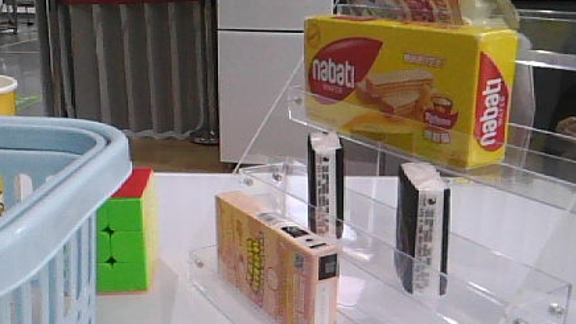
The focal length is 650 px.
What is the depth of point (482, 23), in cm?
46.8
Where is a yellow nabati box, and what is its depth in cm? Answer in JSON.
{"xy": [420, 89], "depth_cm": 46.4}
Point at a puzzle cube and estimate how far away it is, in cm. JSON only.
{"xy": [127, 218], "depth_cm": 55.6}
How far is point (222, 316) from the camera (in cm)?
54.6
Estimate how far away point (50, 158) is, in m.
0.392
